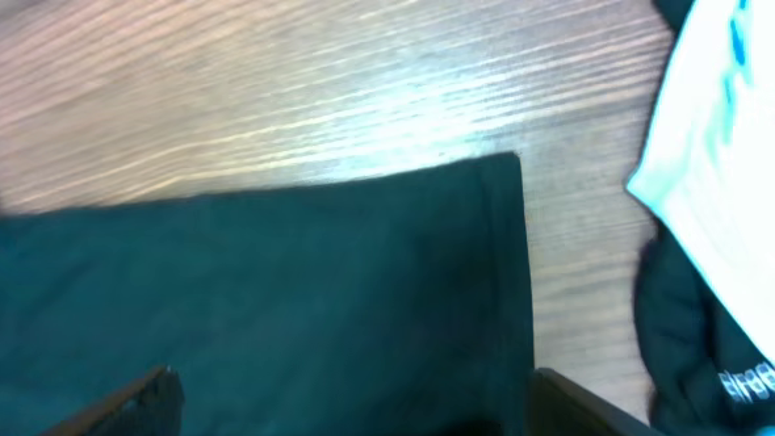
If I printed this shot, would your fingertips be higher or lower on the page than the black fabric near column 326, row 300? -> The fingertips are lower in the shot.
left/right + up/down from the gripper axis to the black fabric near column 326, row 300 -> Go 1.6 cm to the left and 7.8 cm down.
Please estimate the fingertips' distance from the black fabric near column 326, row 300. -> About 17.6 cm from the black fabric near column 326, row 300.
